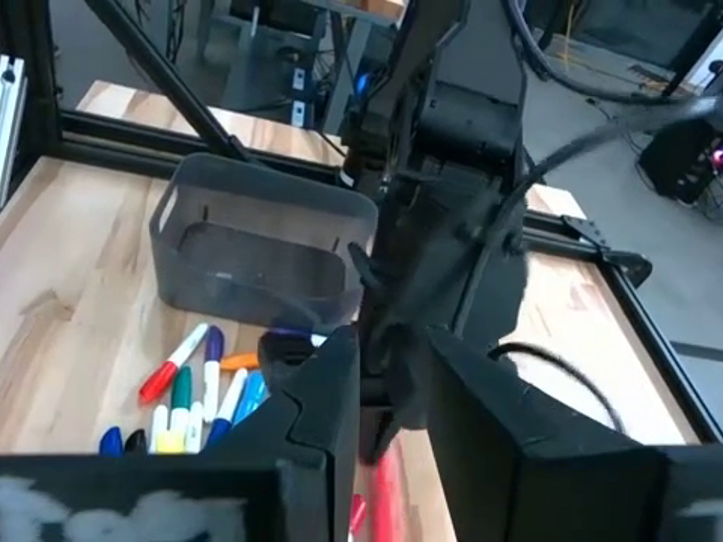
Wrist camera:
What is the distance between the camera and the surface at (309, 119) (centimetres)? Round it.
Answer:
191 centimetres
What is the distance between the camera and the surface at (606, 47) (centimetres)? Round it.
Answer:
484 centimetres
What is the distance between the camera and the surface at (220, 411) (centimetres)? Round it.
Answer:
38 centimetres
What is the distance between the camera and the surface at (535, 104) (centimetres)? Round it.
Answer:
371 centimetres
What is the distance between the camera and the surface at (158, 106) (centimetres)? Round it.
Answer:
65 centimetres
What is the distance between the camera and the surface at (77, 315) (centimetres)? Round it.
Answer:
40 centimetres
